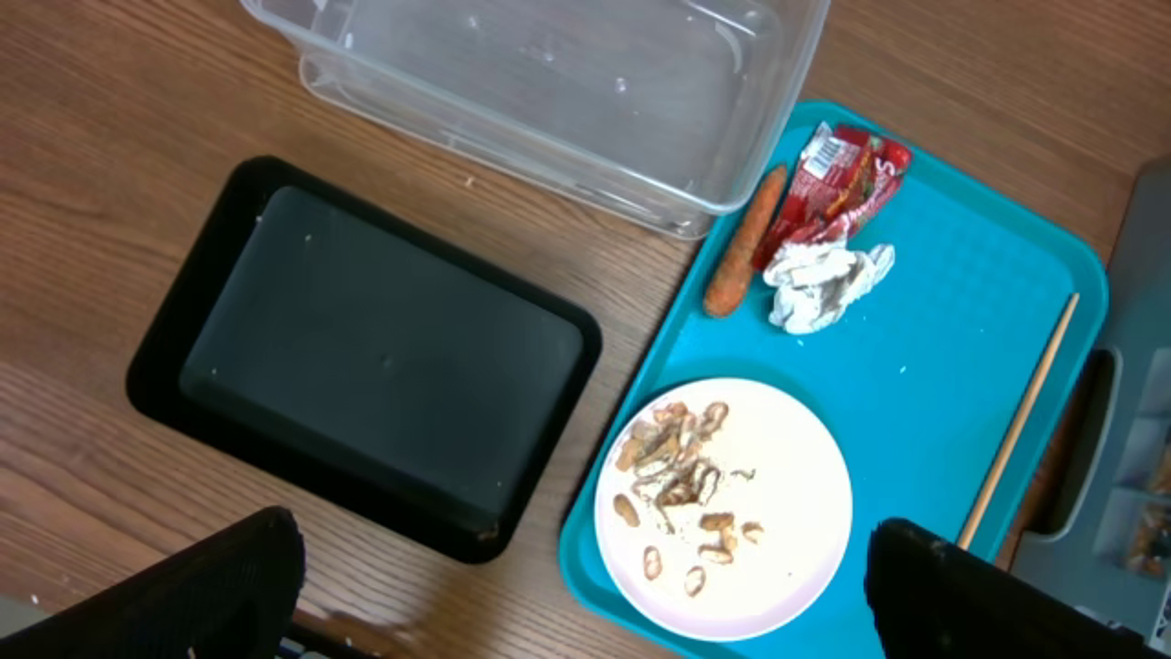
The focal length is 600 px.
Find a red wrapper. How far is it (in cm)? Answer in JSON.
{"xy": [851, 165], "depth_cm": 44.0}
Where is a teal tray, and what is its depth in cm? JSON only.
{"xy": [912, 374], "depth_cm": 45.5}
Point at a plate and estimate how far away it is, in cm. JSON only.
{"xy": [774, 440], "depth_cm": 43.4}
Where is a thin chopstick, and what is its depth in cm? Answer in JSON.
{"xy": [1071, 304], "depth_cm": 46.3}
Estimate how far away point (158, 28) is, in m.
0.418
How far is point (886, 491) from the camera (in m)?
0.451
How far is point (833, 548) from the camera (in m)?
0.430
